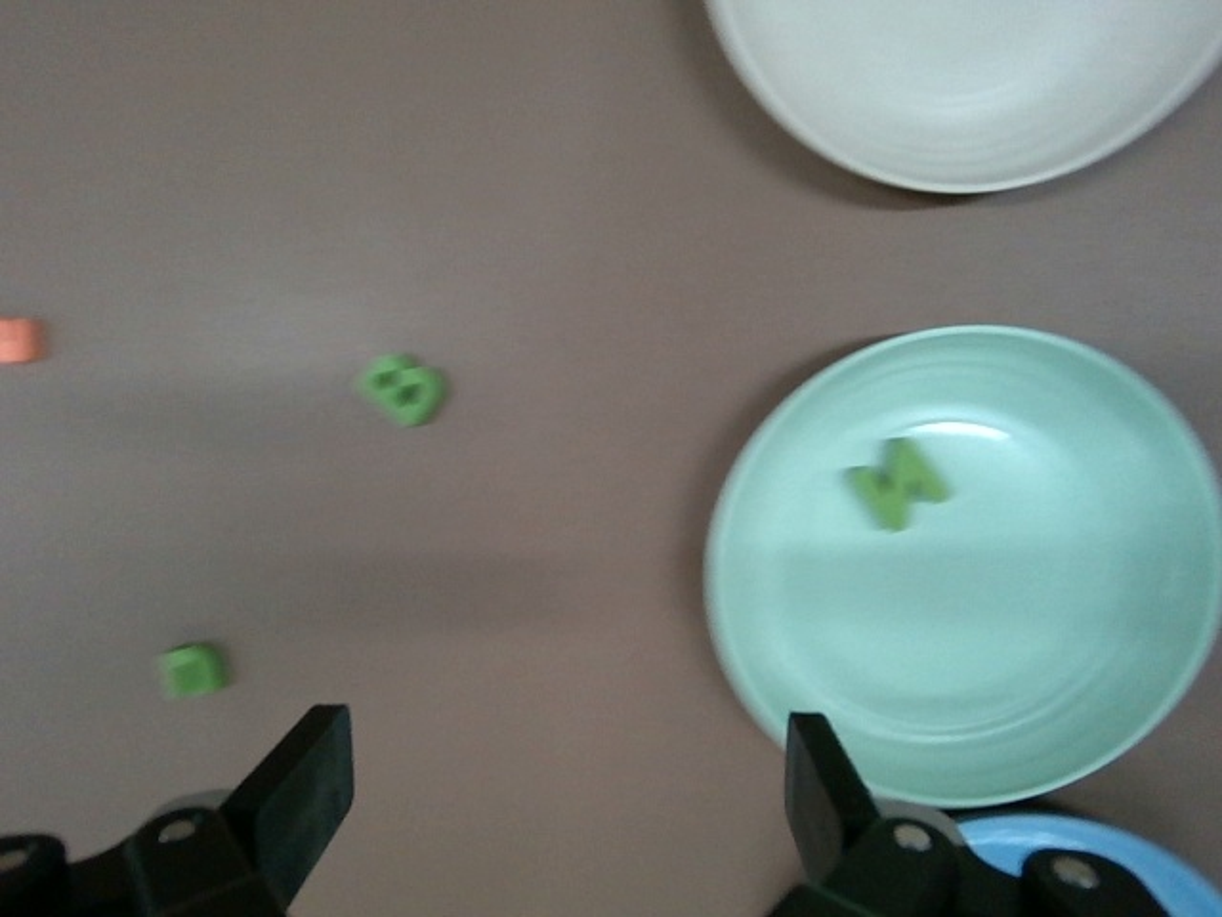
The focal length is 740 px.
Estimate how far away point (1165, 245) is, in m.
0.288
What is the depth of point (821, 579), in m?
0.307
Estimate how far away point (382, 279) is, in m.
0.309
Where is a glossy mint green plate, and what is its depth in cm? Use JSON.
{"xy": [990, 648], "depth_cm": 30.7}
